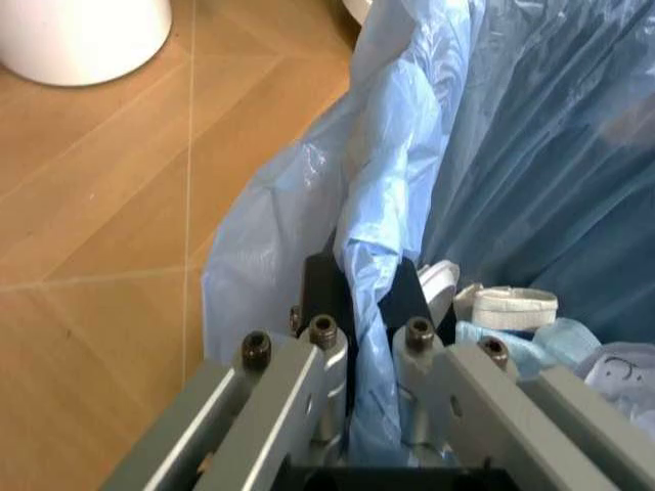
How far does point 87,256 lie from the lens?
0.475 metres

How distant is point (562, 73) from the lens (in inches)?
6.70

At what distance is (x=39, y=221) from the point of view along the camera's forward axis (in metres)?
0.485

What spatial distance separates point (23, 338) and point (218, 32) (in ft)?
1.832

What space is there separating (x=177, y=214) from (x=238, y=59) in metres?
0.317

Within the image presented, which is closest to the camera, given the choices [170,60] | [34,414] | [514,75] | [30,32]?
[514,75]

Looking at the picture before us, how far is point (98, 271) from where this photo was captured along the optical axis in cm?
46.8

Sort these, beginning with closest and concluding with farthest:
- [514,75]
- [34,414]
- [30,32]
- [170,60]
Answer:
[514,75] < [34,414] < [30,32] < [170,60]

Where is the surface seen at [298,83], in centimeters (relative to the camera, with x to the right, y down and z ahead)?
(-5.8, -25.6, 69.6)

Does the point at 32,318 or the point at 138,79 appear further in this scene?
the point at 138,79

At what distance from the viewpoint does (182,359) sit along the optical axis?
17.33 inches

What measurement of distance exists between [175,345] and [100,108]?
372 millimetres

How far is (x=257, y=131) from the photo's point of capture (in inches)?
24.56

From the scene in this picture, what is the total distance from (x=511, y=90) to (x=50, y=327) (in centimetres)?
53.9

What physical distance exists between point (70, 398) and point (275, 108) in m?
0.475

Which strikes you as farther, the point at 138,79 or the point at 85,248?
the point at 138,79

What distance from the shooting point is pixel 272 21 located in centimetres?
77.7

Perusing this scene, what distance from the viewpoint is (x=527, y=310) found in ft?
0.709

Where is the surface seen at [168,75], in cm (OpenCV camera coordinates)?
(-30.9, -25.3, 65.1)

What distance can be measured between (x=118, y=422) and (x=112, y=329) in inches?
3.67

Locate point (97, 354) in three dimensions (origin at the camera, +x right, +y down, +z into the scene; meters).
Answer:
(-0.293, 0.103, 0.426)

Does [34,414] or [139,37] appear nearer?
[34,414]

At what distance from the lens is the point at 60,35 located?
0.534 metres
